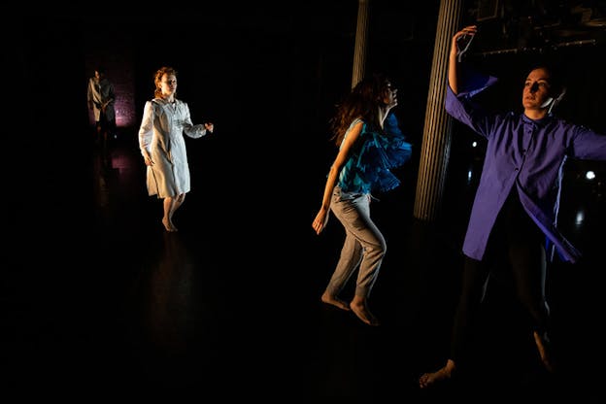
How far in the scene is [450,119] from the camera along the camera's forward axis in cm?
518

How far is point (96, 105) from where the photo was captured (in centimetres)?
1049

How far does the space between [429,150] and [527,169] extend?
3401mm

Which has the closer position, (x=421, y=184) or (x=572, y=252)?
(x=572, y=252)

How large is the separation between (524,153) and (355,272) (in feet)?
6.82

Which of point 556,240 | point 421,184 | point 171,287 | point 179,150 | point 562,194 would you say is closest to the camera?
point 556,240

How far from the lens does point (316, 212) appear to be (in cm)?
590

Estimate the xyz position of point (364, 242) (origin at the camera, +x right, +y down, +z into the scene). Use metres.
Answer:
(0.40, 0.26, 2.80)

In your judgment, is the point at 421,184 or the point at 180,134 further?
the point at 421,184

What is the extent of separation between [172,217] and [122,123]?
9278 millimetres

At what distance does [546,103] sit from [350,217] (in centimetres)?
127

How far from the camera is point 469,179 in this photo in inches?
307

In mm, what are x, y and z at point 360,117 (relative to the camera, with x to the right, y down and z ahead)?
(366, -538, 2701)

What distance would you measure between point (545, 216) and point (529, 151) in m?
0.31

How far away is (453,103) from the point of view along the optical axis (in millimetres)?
2188

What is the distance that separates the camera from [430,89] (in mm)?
5348

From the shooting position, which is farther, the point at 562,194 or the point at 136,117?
the point at 136,117

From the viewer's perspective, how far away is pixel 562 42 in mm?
6992

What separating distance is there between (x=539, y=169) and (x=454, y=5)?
11.7 feet

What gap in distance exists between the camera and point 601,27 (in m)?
6.06

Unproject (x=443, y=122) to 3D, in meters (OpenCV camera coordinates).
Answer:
(1.72, -0.97, 5.22)

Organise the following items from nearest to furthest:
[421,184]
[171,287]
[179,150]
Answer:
[171,287] < [179,150] < [421,184]

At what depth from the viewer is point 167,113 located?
4.32 meters
